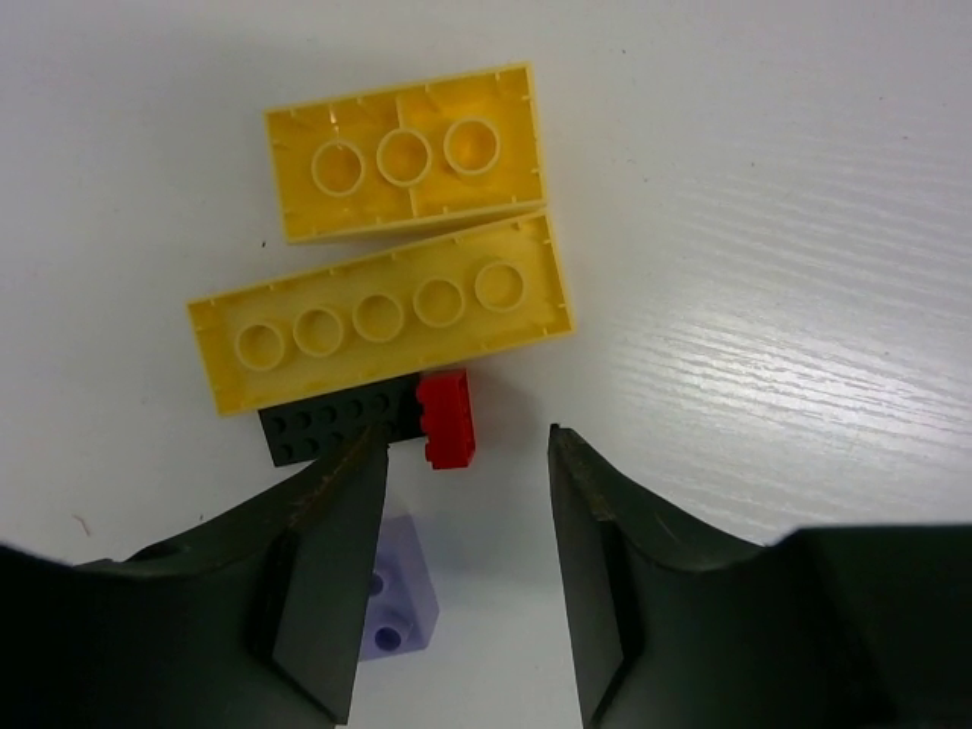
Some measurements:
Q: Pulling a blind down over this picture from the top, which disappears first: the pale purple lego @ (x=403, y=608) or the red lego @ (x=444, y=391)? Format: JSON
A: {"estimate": "the red lego"}
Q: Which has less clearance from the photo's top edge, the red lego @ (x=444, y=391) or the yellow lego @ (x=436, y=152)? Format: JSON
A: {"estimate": "the yellow lego"}
